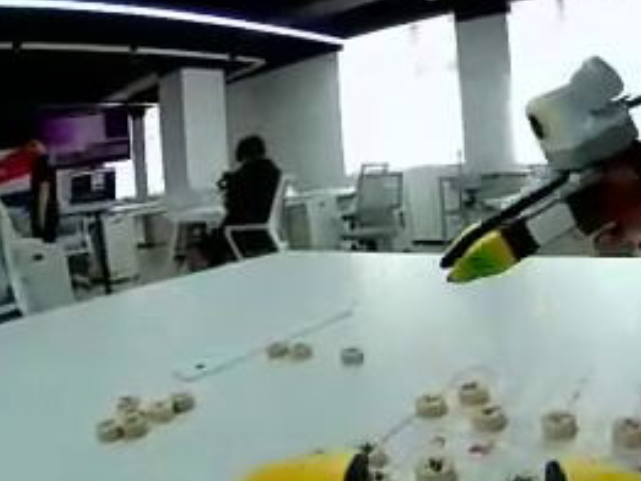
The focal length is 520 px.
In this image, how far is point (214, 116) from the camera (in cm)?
680.1

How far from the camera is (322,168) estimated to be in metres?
6.445

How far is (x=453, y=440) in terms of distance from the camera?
0.377 metres

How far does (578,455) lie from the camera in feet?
1.035

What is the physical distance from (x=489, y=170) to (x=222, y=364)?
193.46 inches

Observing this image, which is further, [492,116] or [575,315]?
[492,116]

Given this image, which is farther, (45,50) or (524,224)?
(45,50)

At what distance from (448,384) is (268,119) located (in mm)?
6750

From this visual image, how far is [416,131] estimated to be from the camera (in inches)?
224.67

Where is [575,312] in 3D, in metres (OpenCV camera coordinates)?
(0.333, 0.099, 0.623)

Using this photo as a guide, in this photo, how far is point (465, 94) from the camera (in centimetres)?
521.9

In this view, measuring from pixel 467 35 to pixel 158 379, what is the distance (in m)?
5.405

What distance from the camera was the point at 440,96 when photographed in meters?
5.458

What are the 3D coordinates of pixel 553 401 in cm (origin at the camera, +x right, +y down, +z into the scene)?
(19.7, 14.3, 40.5)

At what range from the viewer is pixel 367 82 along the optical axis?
605.2cm

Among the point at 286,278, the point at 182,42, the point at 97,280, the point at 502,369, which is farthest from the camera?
the point at 182,42

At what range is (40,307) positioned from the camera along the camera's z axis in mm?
2770

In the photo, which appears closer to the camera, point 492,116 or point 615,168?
point 615,168

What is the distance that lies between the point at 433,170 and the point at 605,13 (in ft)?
7.982

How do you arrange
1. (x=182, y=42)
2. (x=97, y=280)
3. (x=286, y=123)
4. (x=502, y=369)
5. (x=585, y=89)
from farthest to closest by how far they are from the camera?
(x=286, y=123) > (x=182, y=42) > (x=97, y=280) > (x=502, y=369) > (x=585, y=89)

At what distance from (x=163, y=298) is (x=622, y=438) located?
0.892 meters

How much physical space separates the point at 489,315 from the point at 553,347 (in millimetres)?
156

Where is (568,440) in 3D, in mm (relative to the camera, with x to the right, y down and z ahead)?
(179, 154, 339)
